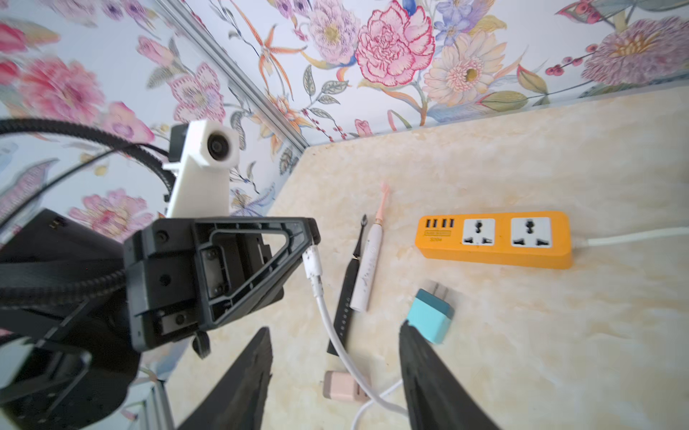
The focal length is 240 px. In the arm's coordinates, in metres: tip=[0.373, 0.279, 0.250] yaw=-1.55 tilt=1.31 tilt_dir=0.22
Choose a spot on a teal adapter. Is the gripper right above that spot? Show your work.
Teal adapter: pixel (431, 312)
Going straight down, the gripper lands at: (479, 414)
Offset right in the picture ≈ -0.012 m
Offset up in the picture ≈ 0.084 m
Picture right, in the arm's axes = (cos(yaw), sin(yaw)) = (cos(-1.55), sin(-1.55)) = (0.021, -1.000)
Picture up, in the arm's axes = (-sin(yaw), cos(yaw)) = (1.000, 0.021)
Move = offset right · picture right + offset up · picture up = -0.012 · (0.021, -1.000) + 0.084 · (1.000, 0.021) = (0.084, 0.014) m
New position = tip + move = (0.373, 0.279) + (0.084, 0.014) = (0.457, 0.293) m
Length of the move = √(0.084² + 0.014²) = 0.085 m
Lined up (within 0.02 m)? 0.085 ≥ 0.02, so no
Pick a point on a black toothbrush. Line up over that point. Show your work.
Black toothbrush: pixel (343, 315)
Going straight down, the gripper lands at: (479, 414)
Offset right in the picture ≈ -0.141 m
Offset up in the picture ≈ 0.112 m
Picture right, in the arm's axes = (cos(yaw), sin(yaw)) = (cos(-1.55), sin(-1.55)) = (0.021, -1.000)
Picture up, in the arm's axes = (-sin(yaw), cos(yaw)) = (1.000, 0.021)
Move = offset right · picture right + offset up · picture up = -0.141 · (0.021, -1.000) + 0.112 · (1.000, 0.021) = (0.109, 0.143) m
New position = tip + move = (0.373, 0.279) + (0.109, 0.143) = (0.482, 0.422) m
Length of the move = √(0.109² + 0.143²) = 0.180 m
Lined up before moving (within 0.02 m)? 0.180 ≥ 0.02, so no
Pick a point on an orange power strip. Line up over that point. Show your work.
Orange power strip: pixel (527, 239)
Going straight down, the gripper lands at: (479, 414)
Offset right in the picture ≈ 0.106 m
Offset up in the picture ≈ 0.129 m
Picture right, in the arm's axes = (cos(yaw), sin(yaw)) = (cos(-1.55), sin(-1.55)) = (0.021, -1.000)
Picture up, in the arm's axes = (-sin(yaw), cos(yaw)) = (1.000, 0.021)
Move = offset right · picture right + offset up · picture up = 0.106 · (0.021, -1.000) + 0.129 · (1.000, 0.021) = (0.131, -0.103) m
New position = tip + move = (0.373, 0.279) + (0.131, -0.103) = (0.504, 0.176) m
Length of the move = √(0.131² + (-0.103)²) = 0.167 m
Lined up before moving (within 0.02 m)? 0.167 ≥ 0.02, so no
